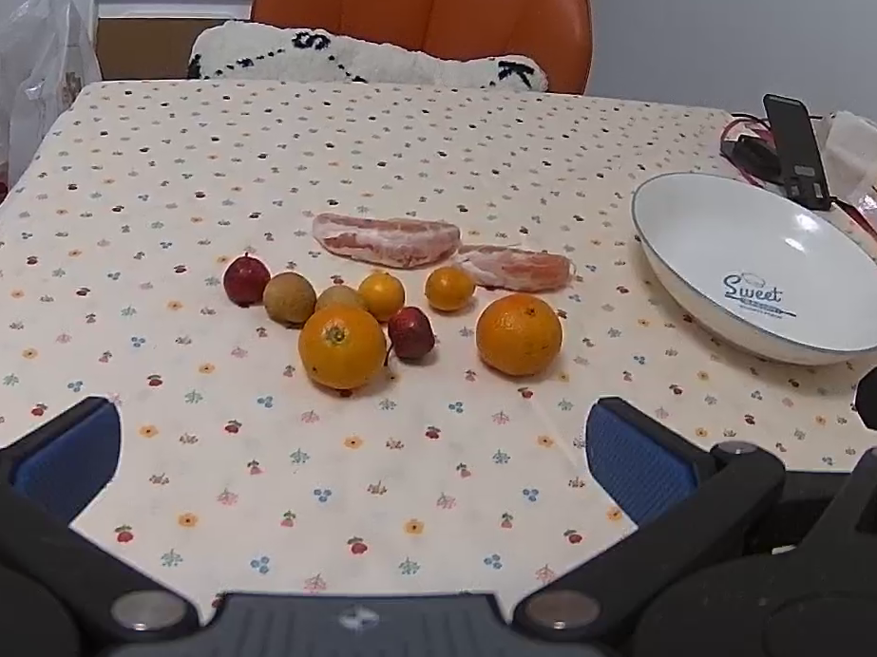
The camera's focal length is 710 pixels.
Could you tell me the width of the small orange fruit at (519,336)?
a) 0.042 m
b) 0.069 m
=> a
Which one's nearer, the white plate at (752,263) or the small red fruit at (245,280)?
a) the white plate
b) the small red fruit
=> b
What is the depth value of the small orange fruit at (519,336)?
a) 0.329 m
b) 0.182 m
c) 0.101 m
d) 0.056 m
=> a
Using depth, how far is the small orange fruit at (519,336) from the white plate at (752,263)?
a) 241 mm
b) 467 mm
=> a
